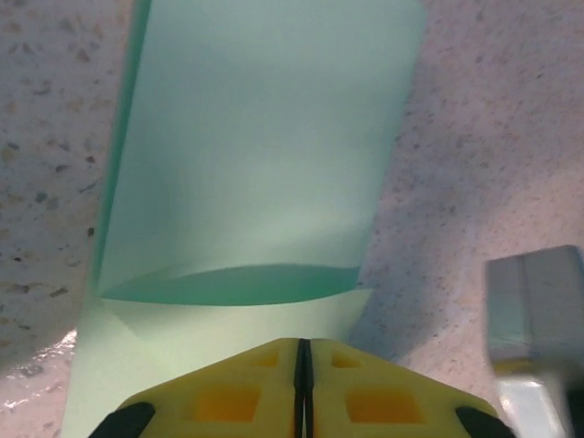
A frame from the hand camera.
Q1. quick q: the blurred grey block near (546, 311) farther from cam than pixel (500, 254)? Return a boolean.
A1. False

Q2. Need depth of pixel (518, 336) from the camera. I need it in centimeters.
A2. 9.1cm from the camera.

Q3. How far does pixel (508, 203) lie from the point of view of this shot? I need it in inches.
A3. About 9.6in.

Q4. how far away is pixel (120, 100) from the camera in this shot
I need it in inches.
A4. Maybe 3.5in.

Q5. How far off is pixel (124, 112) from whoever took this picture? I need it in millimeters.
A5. 90mm from the camera.

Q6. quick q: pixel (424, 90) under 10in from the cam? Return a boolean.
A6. True

